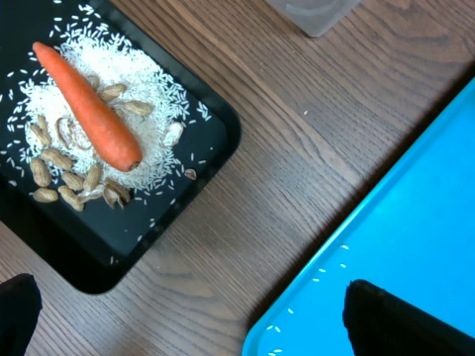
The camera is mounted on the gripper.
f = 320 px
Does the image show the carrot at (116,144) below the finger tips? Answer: No.
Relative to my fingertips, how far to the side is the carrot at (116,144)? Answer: I'd say 5.6 cm left.
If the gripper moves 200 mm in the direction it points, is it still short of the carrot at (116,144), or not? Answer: no
